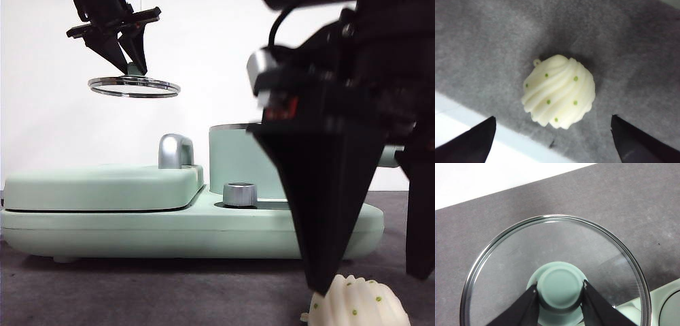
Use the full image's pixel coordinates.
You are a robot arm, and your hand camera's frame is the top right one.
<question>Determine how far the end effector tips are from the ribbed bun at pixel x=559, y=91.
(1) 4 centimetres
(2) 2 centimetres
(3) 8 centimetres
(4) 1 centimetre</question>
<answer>2</answer>
